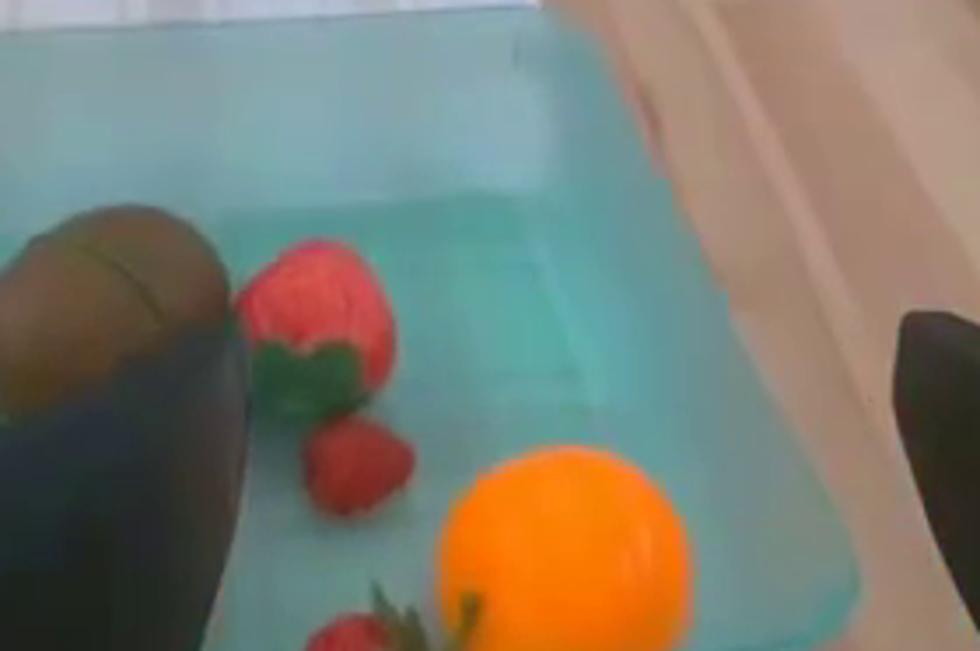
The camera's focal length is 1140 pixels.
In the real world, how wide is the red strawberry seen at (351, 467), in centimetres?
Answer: I'd put it at 2.5 cm.
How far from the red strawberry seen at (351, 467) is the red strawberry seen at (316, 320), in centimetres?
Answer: roughly 3.6 cm
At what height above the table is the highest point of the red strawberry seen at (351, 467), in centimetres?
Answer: It reaches 2.5 cm.
